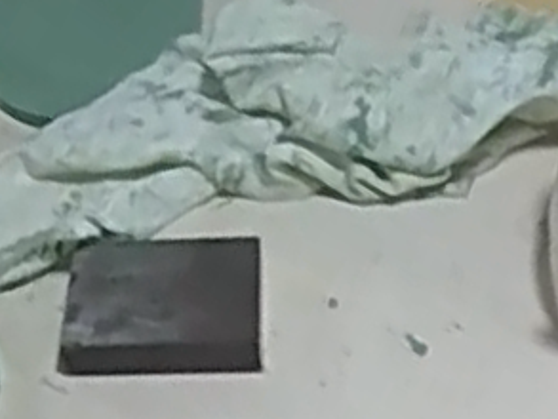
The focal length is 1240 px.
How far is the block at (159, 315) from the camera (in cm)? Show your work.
Edges: (64, 306), (260, 306)
Actual size ≈ 10.0 cm
Size in the image = 260 − 64 = 196 px
Depth = focal length × actual size ÷ size in the image = 1240 × 10.0 ÷ 196 = 63.3 cm
